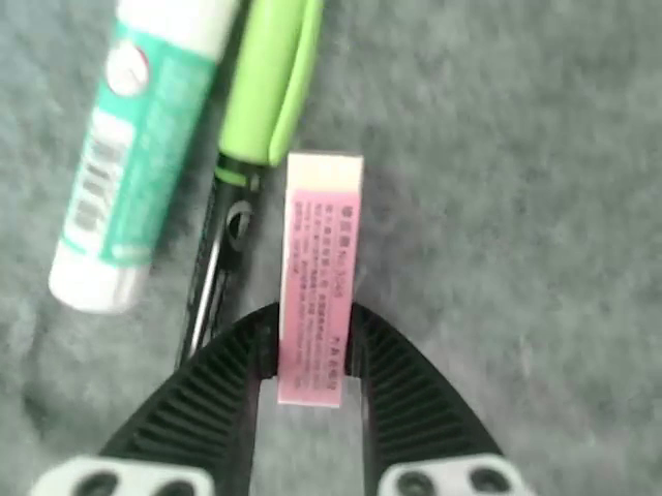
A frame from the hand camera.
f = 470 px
At what distance from the camera does the green pen at pixel (271, 83) appear? -> I'd estimate 9.6 centimeters.
Not the pixel distance, the real one: how far is the glue stick at pixel (129, 177) from the eraser at pixel (321, 248)? -> Straight line: 4.2 centimeters.
Could you estimate how far the glue stick at pixel (129, 177) is from the camera? -> Maybe 9.5 centimeters.
How far apart, point to point, are the surface at (337, 71) and the green pen at pixel (271, 83)? -> Straight line: 1.8 centimeters.
What's the range from the camera to the eraser at pixel (321, 248)? -> Somewhere near 10.4 centimeters.
Tell me how far into the scene the surface at (79, 469) sits, measured from the camera. -> 7.3 centimeters, roughly.
How far is the surface at (79, 469) from the surface at (617, 317)? -> Estimated: 12.5 centimeters.
Need depth of the surface at (617, 317) from the camera. -> 12.3 centimeters, roughly.
